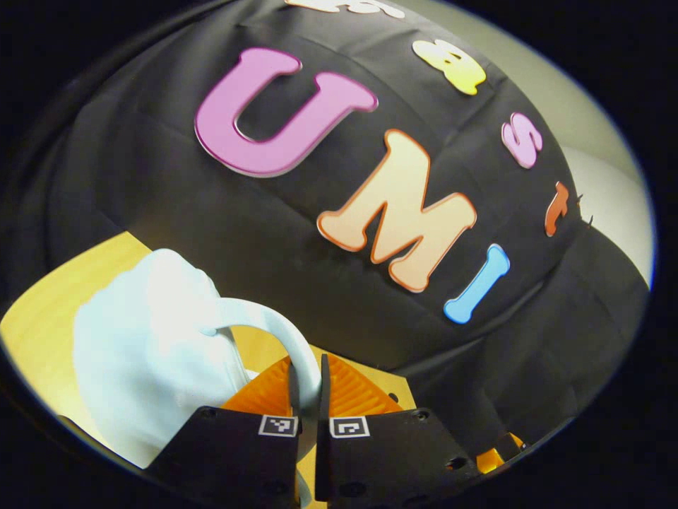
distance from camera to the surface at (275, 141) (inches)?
It's 14.6 in away.
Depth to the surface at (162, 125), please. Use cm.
Looks like 31.8 cm.
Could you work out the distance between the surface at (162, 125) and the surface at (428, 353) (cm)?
About 107.3 cm, straight-line.
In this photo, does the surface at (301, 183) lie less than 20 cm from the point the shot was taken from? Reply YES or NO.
NO
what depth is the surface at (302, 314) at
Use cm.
About 55.0 cm from the camera.
